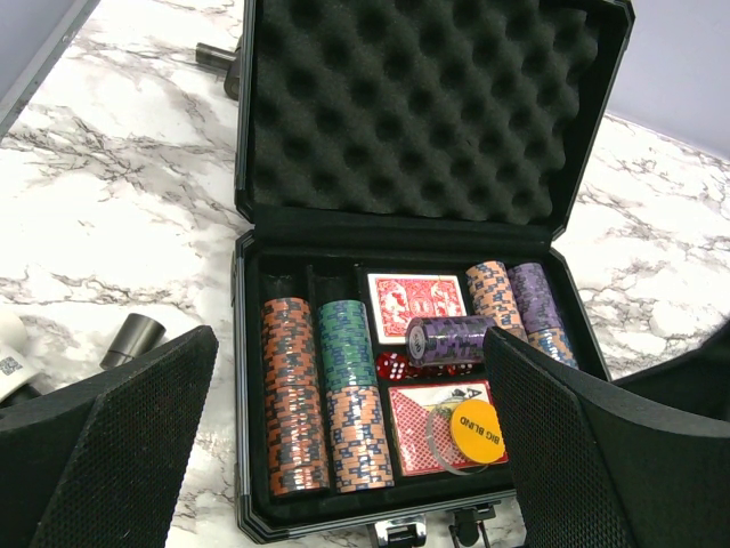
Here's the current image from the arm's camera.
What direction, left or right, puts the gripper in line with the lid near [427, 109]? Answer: right
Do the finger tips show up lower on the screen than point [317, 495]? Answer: nope
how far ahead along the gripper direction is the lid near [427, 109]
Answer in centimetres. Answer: 27.0cm
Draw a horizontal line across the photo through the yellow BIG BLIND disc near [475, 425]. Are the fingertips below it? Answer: nope
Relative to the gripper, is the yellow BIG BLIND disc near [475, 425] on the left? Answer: nope
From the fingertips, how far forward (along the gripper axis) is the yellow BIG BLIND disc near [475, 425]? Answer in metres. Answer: 0.052m
